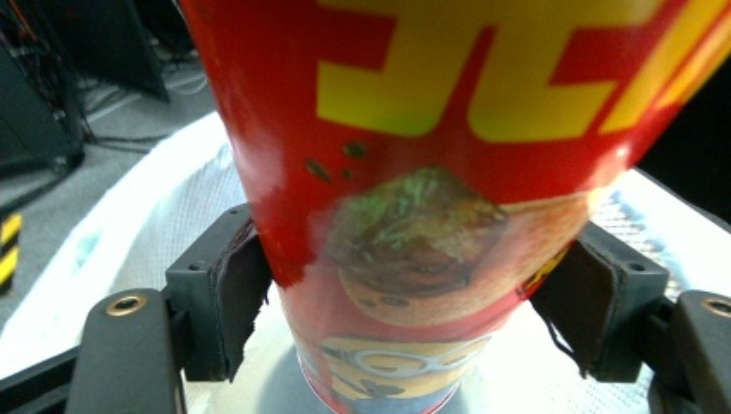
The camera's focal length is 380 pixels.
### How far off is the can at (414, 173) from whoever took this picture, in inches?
1.7 inches

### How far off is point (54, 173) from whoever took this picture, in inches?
54.6 inches

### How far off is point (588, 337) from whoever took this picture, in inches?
3.0 inches

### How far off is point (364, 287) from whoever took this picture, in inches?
2.4 inches

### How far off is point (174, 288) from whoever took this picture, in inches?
2.7 inches

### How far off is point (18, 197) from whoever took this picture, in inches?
51.6 inches

